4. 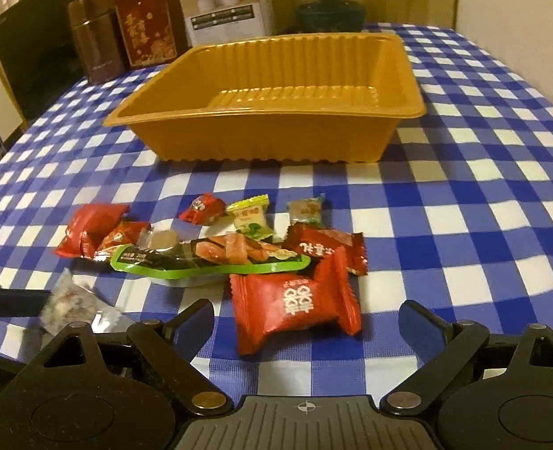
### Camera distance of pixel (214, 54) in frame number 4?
39.2 cm

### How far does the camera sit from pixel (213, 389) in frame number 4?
6.2 cm

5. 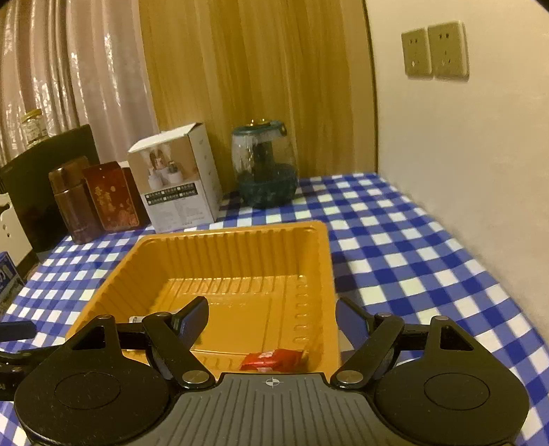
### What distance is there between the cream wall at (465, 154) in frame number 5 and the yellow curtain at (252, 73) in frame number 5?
43.9 cm

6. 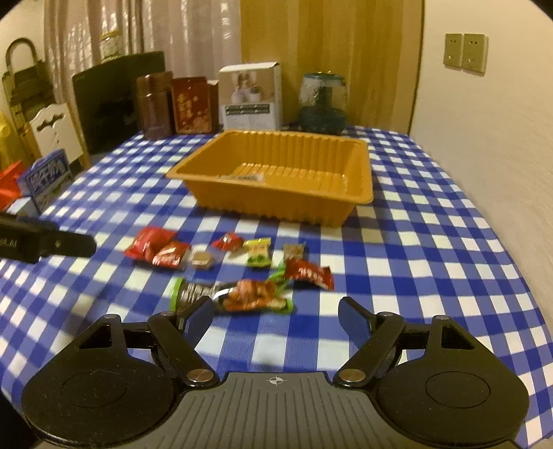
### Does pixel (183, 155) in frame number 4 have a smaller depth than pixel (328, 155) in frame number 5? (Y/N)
Y

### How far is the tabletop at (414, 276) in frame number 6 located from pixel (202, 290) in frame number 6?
23.0 cm

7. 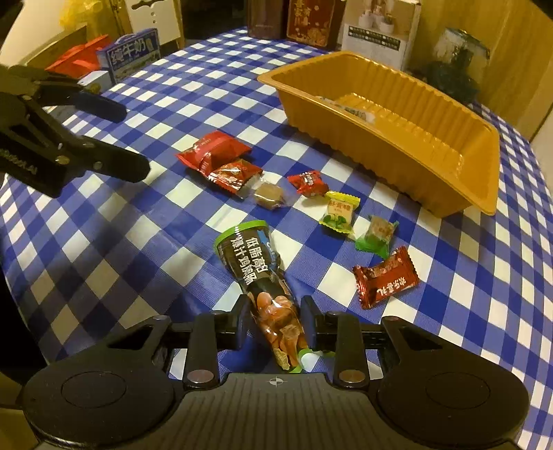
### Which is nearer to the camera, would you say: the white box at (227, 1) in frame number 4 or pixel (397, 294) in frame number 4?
pixel (397, 294) in frame number 4

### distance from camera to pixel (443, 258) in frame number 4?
19.2 cm

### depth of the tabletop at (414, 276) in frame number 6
26.6 cm

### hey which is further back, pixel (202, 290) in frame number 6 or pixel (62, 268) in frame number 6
pixel (62, 268) in frame number 6

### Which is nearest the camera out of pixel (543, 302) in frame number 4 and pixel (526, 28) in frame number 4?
pixel (543, 302) in frame number 4

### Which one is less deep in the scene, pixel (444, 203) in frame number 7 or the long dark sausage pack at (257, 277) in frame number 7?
the long dark sausage pack at (257, 277) in frame number 7

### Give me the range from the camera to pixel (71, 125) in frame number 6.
108.4 cm

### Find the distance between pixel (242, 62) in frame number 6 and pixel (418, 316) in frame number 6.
71.5 cm

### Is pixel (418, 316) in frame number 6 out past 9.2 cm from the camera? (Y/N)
Y

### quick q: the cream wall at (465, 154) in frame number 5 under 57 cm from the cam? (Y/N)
Y

